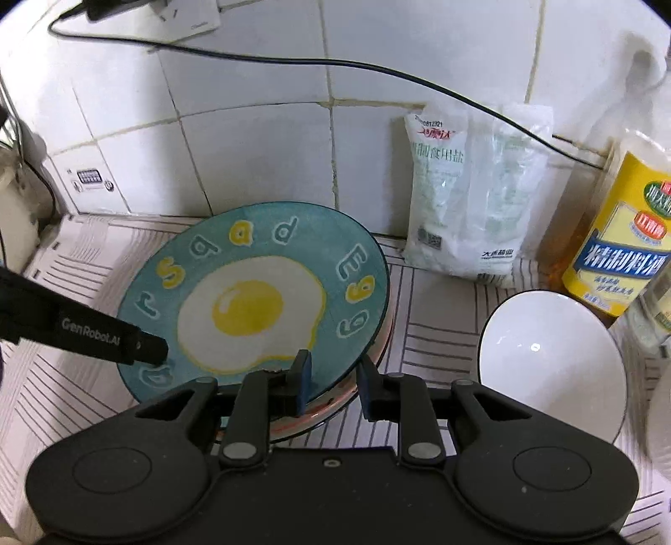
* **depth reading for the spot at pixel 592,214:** 18.8cm.
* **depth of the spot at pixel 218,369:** 19.8cm.
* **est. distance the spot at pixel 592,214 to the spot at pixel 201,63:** 35.9cm.
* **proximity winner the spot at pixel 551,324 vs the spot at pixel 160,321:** The spot at pixel 551,324.
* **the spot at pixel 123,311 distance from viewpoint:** 20.7cm.
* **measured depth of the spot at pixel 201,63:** 20.3cm.
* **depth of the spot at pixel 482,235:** 21.2cm.
